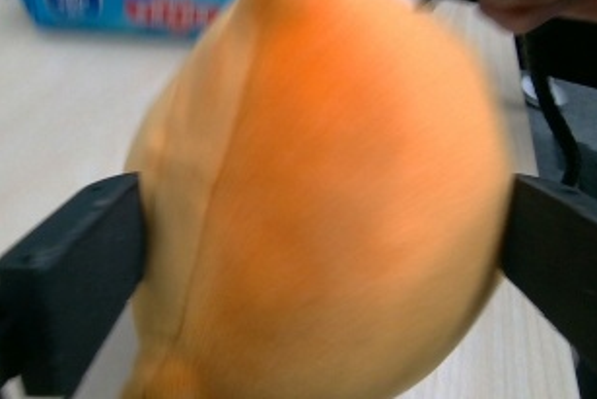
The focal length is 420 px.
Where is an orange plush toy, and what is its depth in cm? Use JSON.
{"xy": [317, 158], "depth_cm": 7.1}
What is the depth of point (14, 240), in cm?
17.8
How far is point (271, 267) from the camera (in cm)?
7.0
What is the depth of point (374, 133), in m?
0.072
